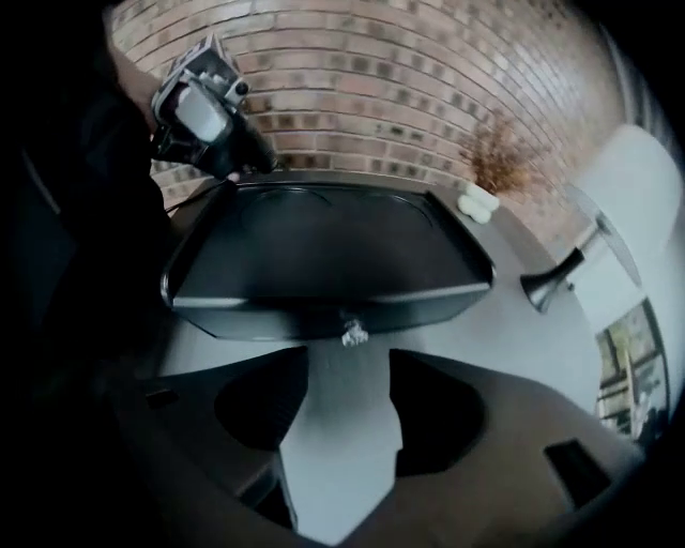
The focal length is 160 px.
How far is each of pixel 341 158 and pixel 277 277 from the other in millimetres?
540

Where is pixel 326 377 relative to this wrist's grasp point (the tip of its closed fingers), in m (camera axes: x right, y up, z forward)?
(-0.007, -0.039, 0.018)

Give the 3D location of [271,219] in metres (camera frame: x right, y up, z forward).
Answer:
(-0.057, 0.041, 0.119)

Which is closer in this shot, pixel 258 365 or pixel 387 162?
pixel 258 365

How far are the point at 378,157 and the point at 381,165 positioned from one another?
1.19 inches

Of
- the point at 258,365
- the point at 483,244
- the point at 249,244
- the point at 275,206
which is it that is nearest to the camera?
the point at 258,365

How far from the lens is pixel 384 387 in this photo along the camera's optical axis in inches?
4.85

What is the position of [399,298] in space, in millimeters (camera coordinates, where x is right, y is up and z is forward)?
(34, -16, 95)

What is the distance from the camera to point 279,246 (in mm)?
112

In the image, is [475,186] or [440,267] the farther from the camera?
[475,186]

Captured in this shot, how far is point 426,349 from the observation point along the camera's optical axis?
14.8 centimetres

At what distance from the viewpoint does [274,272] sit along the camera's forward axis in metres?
0.093

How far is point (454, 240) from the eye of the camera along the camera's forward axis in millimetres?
142

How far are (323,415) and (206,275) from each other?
13.7cm

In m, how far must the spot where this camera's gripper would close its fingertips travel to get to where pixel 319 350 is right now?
0.041

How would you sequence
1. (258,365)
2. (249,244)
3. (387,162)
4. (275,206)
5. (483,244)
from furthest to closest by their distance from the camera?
(387,162) > (483,244) > (275,206) > (249,244) > (258,365)

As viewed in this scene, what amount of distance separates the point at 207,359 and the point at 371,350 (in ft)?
0.514

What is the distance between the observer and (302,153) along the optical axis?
44.5 centimetres

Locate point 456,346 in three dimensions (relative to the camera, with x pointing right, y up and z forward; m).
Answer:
(0.128, -0.085, 0.151)

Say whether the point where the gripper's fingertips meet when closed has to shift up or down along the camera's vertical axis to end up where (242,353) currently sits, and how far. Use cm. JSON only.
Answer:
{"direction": "down", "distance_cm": 2.2}

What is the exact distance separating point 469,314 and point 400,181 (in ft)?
1.317

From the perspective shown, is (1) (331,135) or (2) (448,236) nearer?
(2) (448,236)

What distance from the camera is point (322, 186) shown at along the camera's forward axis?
0.161m

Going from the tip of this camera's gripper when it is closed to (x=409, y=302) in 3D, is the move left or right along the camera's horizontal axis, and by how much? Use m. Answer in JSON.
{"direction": "right", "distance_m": 0.049}

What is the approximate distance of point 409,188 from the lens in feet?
1.289

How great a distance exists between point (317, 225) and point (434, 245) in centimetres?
10.2

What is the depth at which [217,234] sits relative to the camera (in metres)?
0.108
